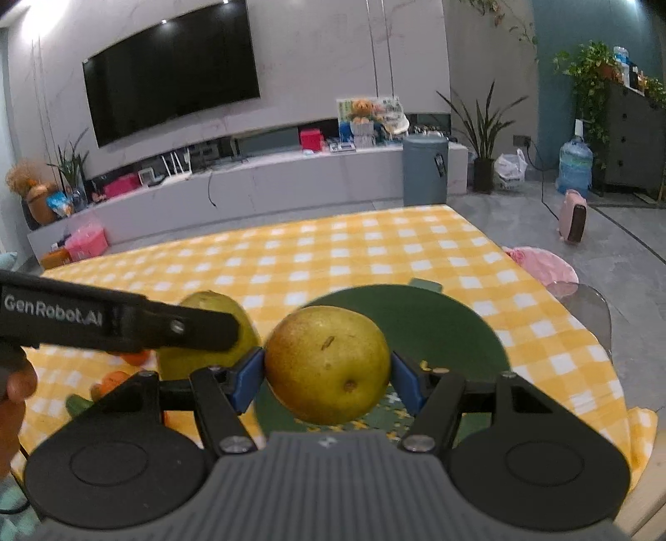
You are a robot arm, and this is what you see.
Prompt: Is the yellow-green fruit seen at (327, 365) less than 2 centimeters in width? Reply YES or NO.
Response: NO.

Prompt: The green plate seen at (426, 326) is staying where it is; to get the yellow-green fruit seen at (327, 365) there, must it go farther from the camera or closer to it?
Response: Farther.

